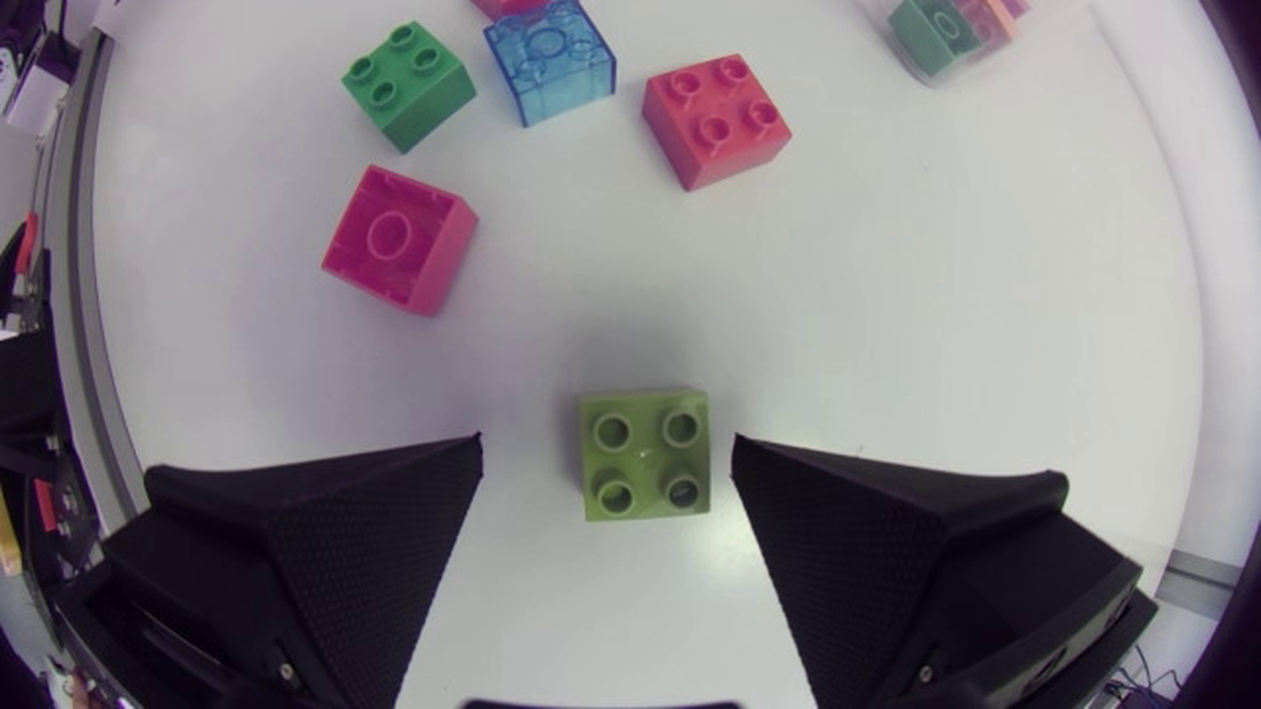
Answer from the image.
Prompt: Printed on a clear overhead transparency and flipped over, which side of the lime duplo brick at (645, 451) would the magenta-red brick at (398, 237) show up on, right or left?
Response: Right

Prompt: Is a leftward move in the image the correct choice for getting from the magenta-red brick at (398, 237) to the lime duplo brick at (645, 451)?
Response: No

